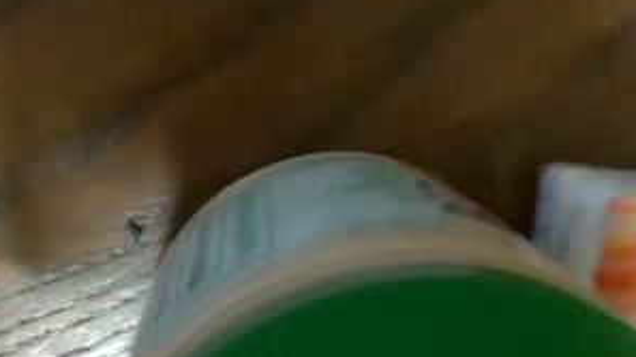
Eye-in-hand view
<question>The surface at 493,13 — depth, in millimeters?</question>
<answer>122</answer>
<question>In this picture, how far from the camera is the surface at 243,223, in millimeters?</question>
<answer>102</answer>
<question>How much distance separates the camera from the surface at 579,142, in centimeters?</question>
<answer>12.8</answer>
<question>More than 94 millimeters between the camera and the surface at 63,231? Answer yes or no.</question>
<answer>Yes</answer>
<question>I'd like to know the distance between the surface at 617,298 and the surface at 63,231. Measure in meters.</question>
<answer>0.096</answer>
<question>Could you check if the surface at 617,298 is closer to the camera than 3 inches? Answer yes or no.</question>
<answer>No</answer>
